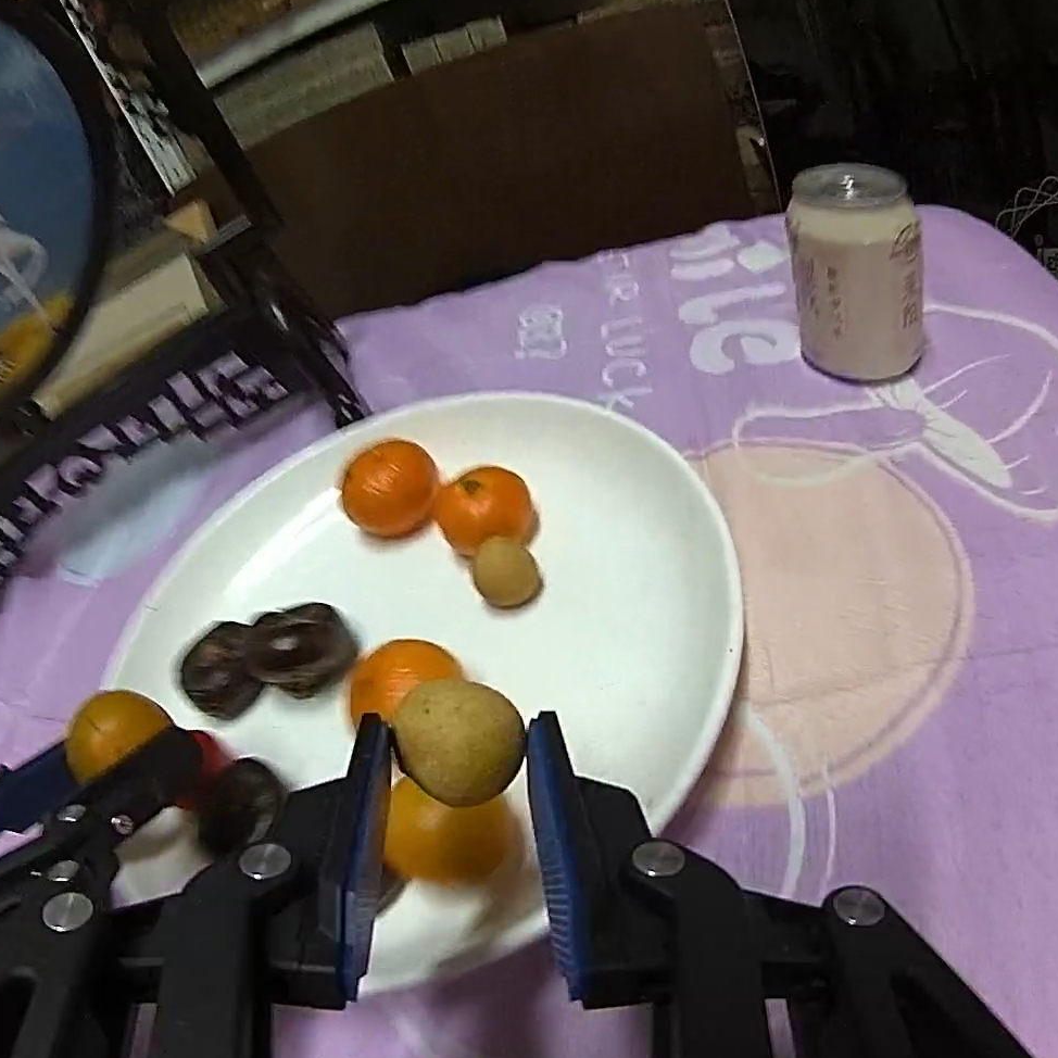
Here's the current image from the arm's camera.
Would the small tan fruit near (457, 730) make it through a 0.04 m-wide passage? Answer: Yes.
Is it the small tan fruit near (457, 730) or the white plate that's closer to the camera? Answer: Should be the small tan fruit.
